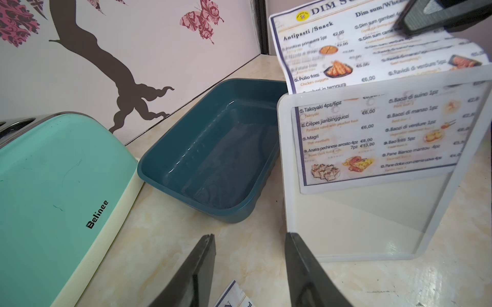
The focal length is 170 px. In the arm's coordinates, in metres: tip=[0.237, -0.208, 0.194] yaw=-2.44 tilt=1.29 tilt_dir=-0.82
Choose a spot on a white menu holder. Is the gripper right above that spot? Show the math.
White menu holder: pixel (378, 221)
Spot straight below the gripper: (275, 299)
Gap right in the picture: about 0.123 m
Gap up in the picture: about 0.048 m
Picture right, in the arm's axes = (cos(yaw), sin(yaw)) = (cos(-2.44), sin(-2.44)) = (-0.764, -0.645)
Picture up, in the arm's axes = (-sin(yaw), cos(yaw)) = (0.645, -0.764)
Move = gap right * picture right + gap up * picture up = 0.123 * (-0.764, -0.645) + 0.048 * (0.645, -0.764) = (-0.063, -0.116) m
New position = tip + move = (0.237, -0.208) + (-0.063, -0.116) = (0.174, -0.324) m
Length of the move = sqrt((-0.063)^2 + (-0.116)^2) = 0.132 m
Lined up (within 0.02 m)? 0.132 >= 0.02, so no
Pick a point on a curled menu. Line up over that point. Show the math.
Curled menu: pixel (388, 133)
Spot straight below the gripper: (275, 299)
Gap right in the picture: about 0.110 m
Gap up in the picture: about 0.068 m
Picture right, in the arm's axes = (cos(yaw), sin(yaw)) = (cos(-2.44), sin(-2.44)) = (-0.764, -0.645)
Picture up, in the arm's axes = (-sin(yaw), cos(yaw)) = (0.645, -0.764)
Move = gap right * picture right + gap up * picture up = 0.110 * (-0.764, -0.645) + 0.068 * (0.645, -0.764) = (-0.040, -0.123) m
New position = tip + move = (0.237, -0.208) + (-0.040, -0.123) = (0.197, -0.331) m
Length of the move = sqrt((-0.040)^2 + (-0.123)^2) = 0.129 m
Lined up before the move (within 0.02 m)? 0.129 >= 0.02, so no
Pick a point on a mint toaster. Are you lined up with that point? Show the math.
Mint toaster: pixel (70, 182)
Spot straight below the gripper: (275, 299)
Gap right in the picture: about -0.276 m
Gap up in the picture: about 0.117 m
Picture right, in the arm's axes = (cos(yaw), sin(yaw)) = (cos(-2.44), sin(-2.44)) = (-0.764, -0.645)
Picture up, in the arm's axes = (-sin(yaw), cos(yaw)) = (0.645, -0.764)
Move = gap right * picture right + gap up * picture up = -0.276 * (-0.764, -0.645) + 0.117 * (0.645, -0.764) = (0.286, 0.089) m
New position = tip + move = (0.237, -0.208) + (0.286, 0.089) = (0.523, -0.119) m
Length of the move = sqrt(0.286^2 + 0.089^2) = 0.300 m
Lined up (within 0.02 m)? 0.300 >= 0.02, so no
